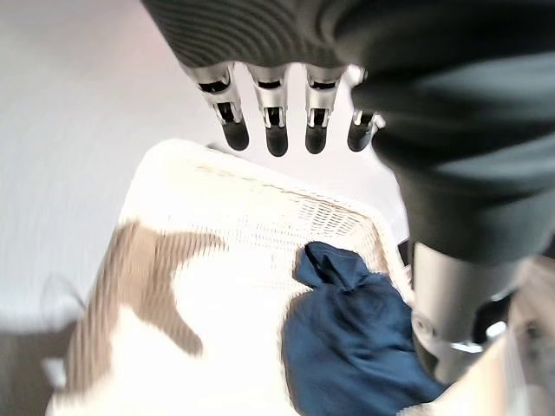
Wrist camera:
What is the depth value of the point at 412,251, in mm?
Roughly 93 millimeters.
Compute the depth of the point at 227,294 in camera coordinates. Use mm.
Roughly 299 millimeters.
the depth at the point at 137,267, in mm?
Roughly 241 millimeters.
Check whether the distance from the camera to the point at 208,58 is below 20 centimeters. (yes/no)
Yes.
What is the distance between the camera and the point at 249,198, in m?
Roughly 0.333 meters.
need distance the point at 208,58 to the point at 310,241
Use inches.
Roughly 12.0 inches.
